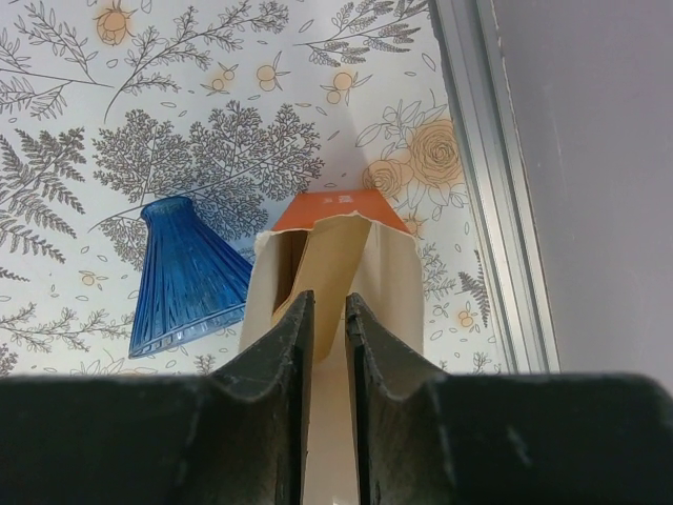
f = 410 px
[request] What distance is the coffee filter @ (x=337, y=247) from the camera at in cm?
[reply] 16.0
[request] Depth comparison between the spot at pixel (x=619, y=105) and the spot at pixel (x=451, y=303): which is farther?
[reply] spot at pixel (x=451, y=303)
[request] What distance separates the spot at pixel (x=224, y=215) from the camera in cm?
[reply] 27.5
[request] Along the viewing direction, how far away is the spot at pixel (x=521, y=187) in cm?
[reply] 31.1
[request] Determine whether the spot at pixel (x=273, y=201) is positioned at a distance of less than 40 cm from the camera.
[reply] yep
